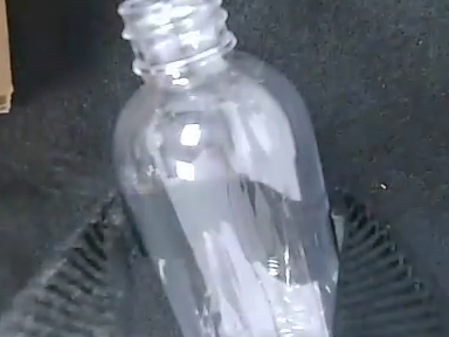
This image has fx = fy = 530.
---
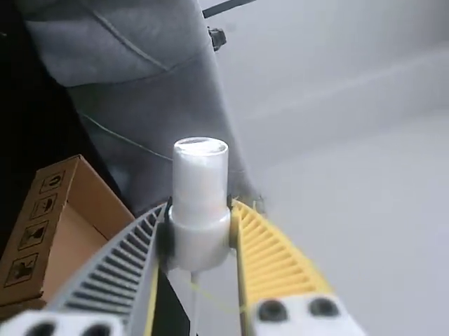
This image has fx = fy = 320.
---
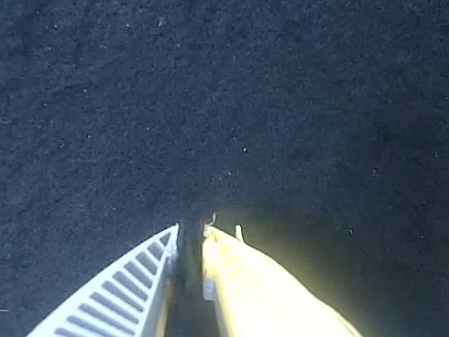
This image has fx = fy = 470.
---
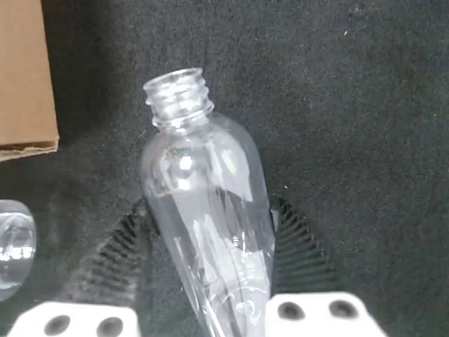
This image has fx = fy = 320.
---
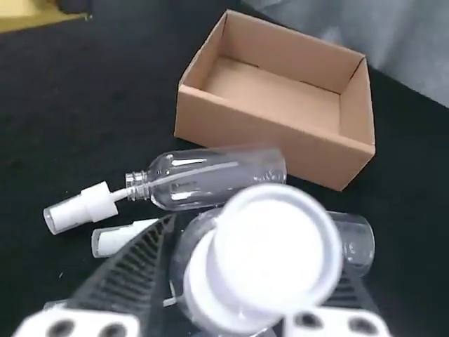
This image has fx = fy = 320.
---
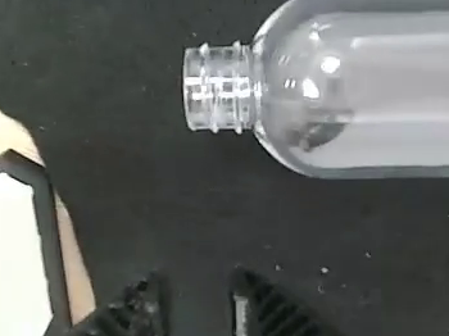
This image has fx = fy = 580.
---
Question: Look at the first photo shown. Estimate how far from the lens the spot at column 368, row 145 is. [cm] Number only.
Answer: 15.4

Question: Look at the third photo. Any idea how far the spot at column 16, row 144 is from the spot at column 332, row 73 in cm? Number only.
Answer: 11.4

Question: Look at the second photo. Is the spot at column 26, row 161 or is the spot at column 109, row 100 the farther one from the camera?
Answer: spot at column 109, row 100

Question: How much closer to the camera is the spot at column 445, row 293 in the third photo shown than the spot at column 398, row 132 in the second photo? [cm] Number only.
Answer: 108.6

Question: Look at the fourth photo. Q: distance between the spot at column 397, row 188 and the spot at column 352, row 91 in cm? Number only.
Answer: 5.3

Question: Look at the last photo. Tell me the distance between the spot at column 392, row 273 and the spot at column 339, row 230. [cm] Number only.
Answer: 2.2

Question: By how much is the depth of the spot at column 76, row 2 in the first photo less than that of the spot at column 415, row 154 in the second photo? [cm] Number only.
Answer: 99.1

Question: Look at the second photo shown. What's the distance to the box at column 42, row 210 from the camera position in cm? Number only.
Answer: 28.6

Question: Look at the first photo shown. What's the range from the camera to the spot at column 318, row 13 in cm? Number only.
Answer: 14.8

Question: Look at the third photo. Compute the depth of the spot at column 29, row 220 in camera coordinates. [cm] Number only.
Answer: 15.6

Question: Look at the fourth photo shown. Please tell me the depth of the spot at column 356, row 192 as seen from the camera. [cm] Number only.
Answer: 15.8

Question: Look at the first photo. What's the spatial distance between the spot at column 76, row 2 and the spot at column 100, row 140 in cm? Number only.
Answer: 3.9

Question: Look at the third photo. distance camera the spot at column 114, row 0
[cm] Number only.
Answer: 16.7

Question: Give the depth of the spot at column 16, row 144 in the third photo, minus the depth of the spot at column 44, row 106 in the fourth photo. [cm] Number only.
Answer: 2.4

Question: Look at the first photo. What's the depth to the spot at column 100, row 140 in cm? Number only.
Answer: 15.4

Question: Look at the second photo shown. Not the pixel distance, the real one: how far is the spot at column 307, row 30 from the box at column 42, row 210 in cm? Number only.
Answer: 156.5

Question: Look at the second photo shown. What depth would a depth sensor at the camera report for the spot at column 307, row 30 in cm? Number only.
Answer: 155.6

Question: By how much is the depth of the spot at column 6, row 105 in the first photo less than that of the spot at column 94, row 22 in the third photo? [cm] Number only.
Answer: 2.2

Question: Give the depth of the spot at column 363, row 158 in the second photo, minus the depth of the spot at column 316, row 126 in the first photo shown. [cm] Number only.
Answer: 104.3

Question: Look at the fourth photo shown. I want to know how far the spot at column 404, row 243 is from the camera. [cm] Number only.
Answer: 16.1

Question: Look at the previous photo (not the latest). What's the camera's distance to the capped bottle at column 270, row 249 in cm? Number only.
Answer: 7.3

